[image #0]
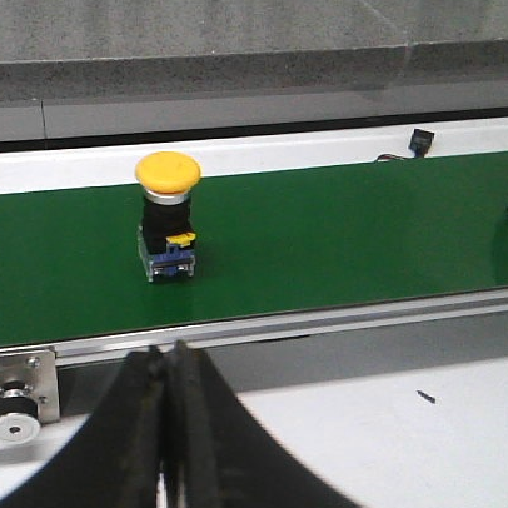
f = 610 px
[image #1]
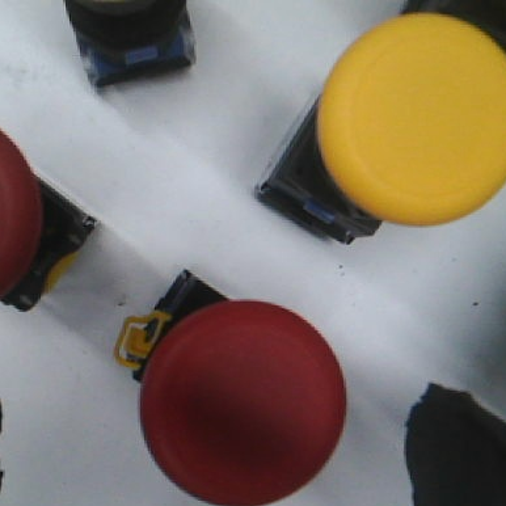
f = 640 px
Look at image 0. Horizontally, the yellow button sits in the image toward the left.
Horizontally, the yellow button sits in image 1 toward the right.
